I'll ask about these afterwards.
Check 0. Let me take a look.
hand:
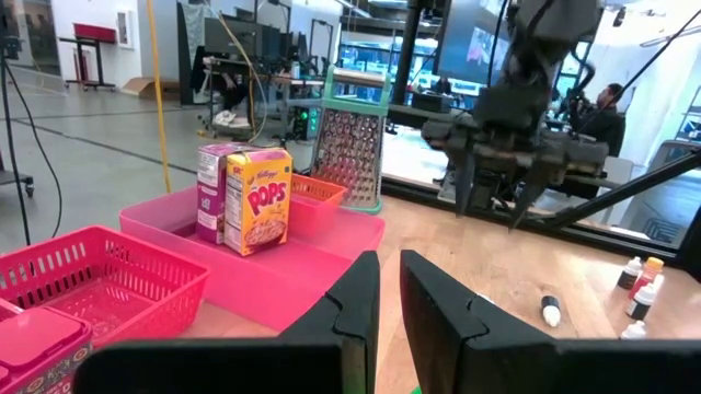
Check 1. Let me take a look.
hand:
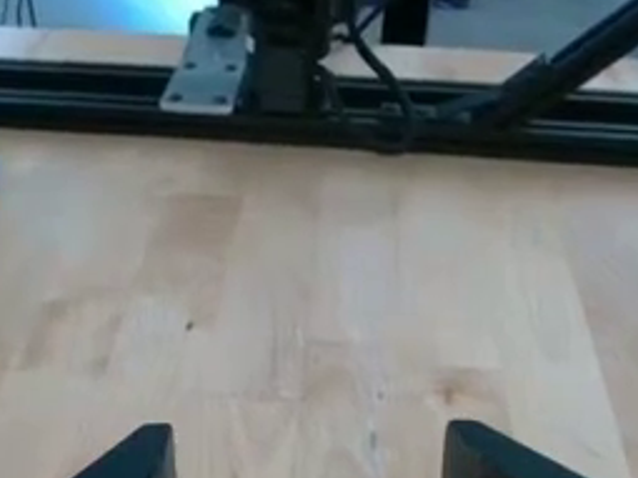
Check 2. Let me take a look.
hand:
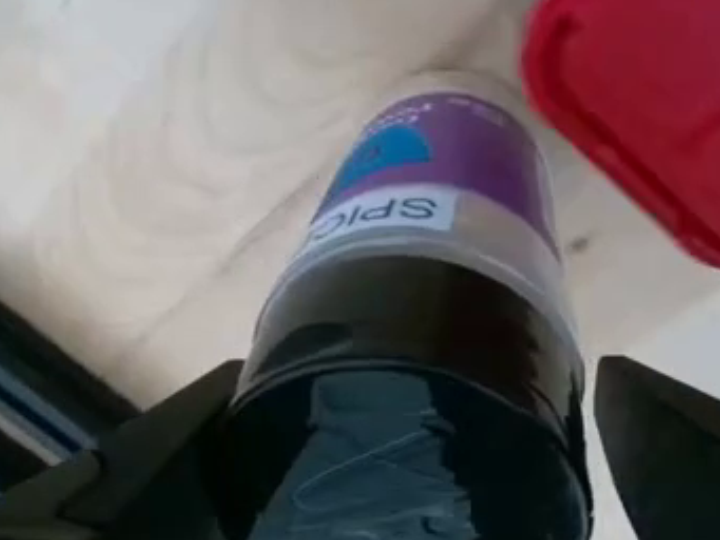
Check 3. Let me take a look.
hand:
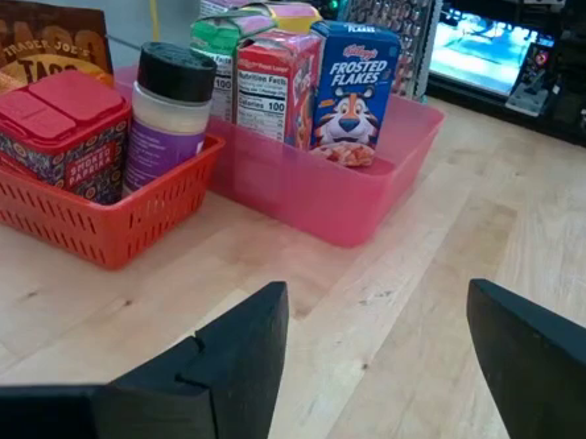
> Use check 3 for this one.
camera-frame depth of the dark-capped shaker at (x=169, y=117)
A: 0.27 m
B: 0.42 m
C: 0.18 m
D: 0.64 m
A
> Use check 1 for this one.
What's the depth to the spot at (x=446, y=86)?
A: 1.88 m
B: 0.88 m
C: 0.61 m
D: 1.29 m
C
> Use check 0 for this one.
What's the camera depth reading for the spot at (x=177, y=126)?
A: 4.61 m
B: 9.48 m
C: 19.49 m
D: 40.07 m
A
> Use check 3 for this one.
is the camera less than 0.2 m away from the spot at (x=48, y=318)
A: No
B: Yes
A
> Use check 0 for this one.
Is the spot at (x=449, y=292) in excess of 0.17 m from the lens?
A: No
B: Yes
A
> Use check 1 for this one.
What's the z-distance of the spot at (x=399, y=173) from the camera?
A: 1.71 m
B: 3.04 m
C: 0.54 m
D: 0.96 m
C
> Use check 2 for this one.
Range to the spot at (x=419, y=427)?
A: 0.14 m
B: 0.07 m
B
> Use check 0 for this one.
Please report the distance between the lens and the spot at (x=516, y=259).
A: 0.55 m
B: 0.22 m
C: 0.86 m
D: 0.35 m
A
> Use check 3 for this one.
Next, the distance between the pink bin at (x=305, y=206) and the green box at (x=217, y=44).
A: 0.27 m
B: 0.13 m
B
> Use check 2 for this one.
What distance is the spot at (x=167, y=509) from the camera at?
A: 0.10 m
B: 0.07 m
B
